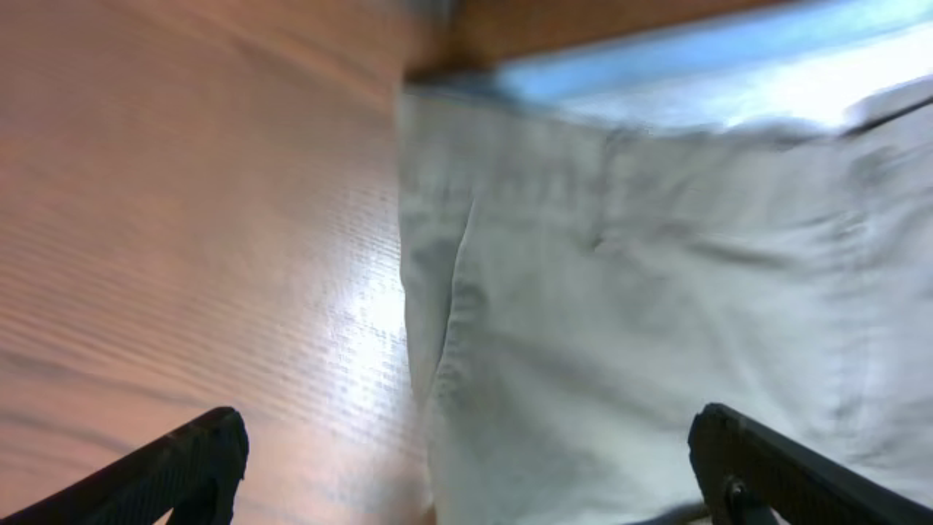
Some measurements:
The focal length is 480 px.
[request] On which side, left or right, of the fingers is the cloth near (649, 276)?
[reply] right
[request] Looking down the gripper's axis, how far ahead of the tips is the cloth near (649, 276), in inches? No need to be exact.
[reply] 5in
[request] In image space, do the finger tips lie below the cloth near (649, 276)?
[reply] yes
